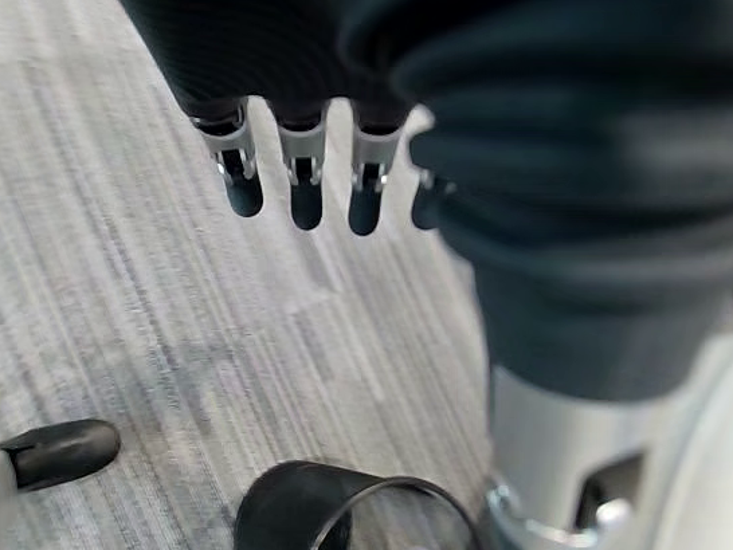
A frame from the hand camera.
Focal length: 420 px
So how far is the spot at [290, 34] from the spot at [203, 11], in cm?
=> 1.3 centimeters.
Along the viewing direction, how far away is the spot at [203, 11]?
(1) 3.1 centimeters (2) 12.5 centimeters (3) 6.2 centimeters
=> (3)
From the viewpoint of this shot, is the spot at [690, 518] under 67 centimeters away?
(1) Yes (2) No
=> (1)
